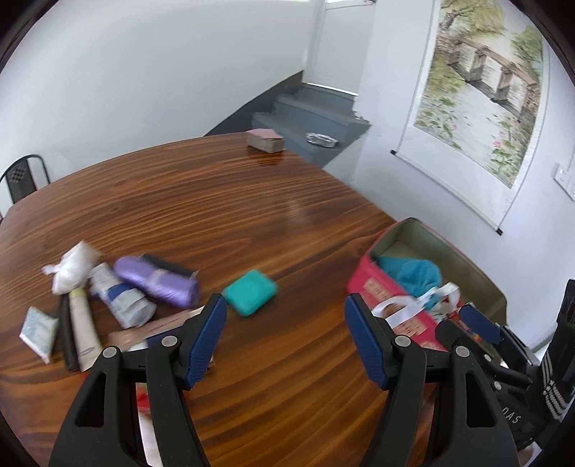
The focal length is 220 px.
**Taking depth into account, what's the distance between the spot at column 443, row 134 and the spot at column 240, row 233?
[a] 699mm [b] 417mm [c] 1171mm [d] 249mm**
[c]

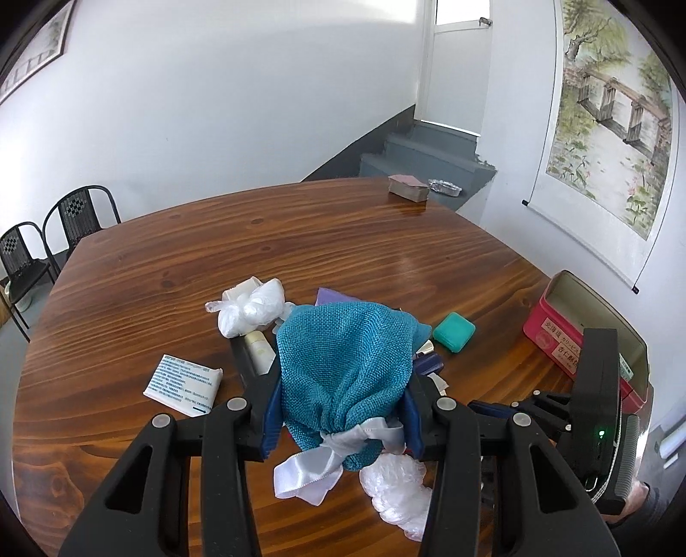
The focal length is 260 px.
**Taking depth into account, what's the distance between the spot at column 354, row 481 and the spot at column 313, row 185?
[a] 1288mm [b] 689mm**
[b]

